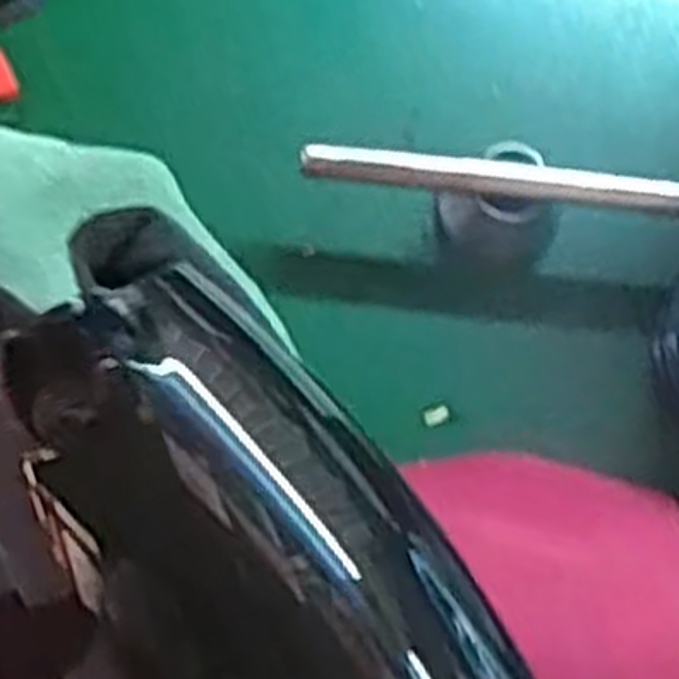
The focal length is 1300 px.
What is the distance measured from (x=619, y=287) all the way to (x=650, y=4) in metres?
0.16

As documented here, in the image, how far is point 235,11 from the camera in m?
0.70

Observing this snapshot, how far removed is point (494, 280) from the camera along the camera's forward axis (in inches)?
26.31

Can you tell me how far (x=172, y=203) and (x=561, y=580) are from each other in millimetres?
301

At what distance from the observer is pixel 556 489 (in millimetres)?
613

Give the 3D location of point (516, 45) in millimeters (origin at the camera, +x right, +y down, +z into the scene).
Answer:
(95, -158, 687)

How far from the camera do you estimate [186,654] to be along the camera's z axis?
0.38 metres

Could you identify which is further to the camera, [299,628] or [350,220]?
[350,220]

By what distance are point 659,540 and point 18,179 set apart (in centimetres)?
35.0

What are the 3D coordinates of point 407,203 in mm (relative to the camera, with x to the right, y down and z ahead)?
(35, -71, 674)

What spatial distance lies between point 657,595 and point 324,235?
243mm

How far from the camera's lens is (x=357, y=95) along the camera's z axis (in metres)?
0.69

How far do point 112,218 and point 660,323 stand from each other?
0.36m

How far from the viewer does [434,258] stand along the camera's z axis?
2.209 feet

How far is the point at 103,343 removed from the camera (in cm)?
28.1

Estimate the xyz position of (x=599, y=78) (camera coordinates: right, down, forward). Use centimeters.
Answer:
(13.9, -14.0, 68.4)

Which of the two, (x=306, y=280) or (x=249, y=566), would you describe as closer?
(x=249, y=566)

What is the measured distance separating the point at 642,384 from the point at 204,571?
0.33 metres

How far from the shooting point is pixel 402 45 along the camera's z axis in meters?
0.69

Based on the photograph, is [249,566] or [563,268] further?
[563,268]

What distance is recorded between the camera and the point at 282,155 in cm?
68.4
